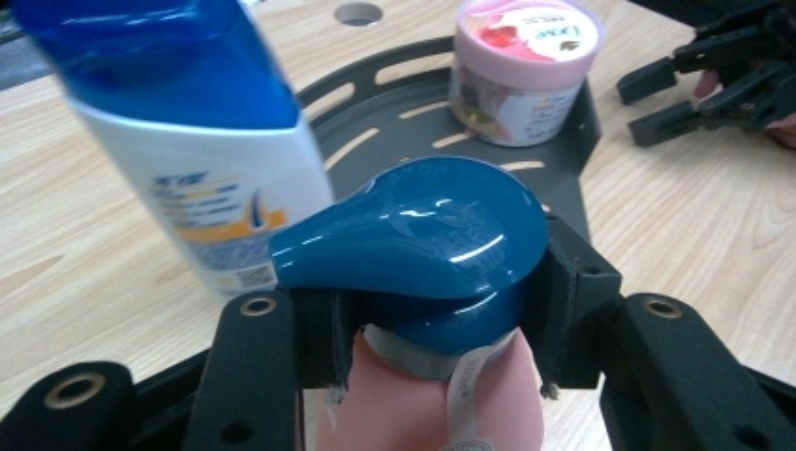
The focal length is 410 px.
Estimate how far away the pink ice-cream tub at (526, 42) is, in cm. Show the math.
Actual size ≈ 8.4 cm
Opposite edges: (456, 65), (585, 78)
Size in the image = √((585 − 456)² + (78 − 65)²) = 130 px
Depth = focal length × actual size ÷ size in the image = 410 × 8.4 ÷ 130 = 26.5 cm
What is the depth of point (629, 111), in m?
0.335
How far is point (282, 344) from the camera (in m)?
0.063
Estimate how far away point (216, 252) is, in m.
0.139
